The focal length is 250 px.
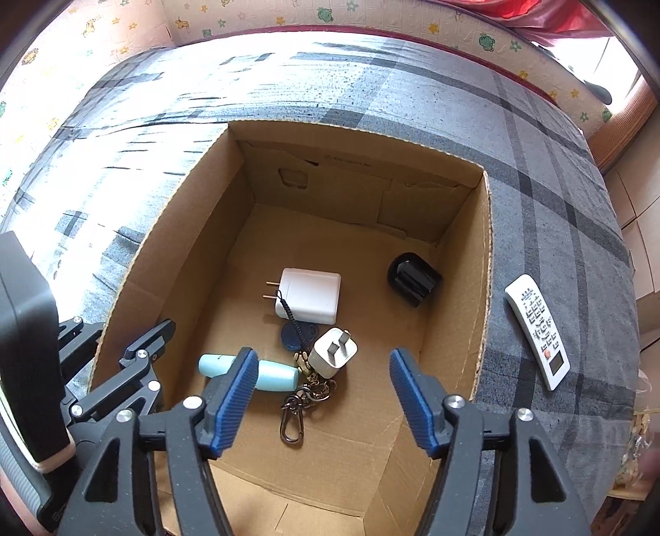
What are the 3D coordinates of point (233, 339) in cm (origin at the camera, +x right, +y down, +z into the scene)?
(-8.6, 4.9, 22.3)

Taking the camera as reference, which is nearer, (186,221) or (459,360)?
(459,360)

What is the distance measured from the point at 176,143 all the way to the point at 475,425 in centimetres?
51.0

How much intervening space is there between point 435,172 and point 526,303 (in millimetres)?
175

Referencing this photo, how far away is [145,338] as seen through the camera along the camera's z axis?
14.2 cm

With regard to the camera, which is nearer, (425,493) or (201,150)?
(425,493)

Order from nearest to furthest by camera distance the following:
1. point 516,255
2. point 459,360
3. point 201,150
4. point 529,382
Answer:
point 459,360
point 529,382
point 516,255
point 201,150

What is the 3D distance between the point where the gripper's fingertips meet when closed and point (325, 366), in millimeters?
60

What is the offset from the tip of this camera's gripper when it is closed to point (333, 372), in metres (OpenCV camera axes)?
(0.005, 0.028, 0.056)

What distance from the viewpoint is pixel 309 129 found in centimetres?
16.8

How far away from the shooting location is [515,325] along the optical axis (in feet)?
0.707

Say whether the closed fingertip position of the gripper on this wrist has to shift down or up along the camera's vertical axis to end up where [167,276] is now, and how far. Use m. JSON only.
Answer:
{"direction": "up", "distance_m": 0.043}

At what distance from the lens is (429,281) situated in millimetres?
198

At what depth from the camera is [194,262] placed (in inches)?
7.73

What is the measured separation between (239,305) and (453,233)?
209mm

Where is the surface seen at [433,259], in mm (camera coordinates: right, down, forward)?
(110, -27, 241)

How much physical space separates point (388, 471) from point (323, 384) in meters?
0.097

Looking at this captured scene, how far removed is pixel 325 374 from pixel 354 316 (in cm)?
6.0

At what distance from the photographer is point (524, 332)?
208 millimetres

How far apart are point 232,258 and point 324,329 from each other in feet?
0.398

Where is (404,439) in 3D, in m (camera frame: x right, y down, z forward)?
(0.062, 0.122, 0.169)

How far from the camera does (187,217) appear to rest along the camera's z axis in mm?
167

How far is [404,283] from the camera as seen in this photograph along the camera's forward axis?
20.7 cm

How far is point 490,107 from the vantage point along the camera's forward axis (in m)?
0.357

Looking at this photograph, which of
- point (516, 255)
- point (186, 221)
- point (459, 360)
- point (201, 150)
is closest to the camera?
point (459, 360)

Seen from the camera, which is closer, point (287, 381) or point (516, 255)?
point (287, 381)

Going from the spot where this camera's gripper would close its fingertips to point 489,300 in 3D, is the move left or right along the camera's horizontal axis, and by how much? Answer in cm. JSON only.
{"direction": "right", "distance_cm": 8.3}
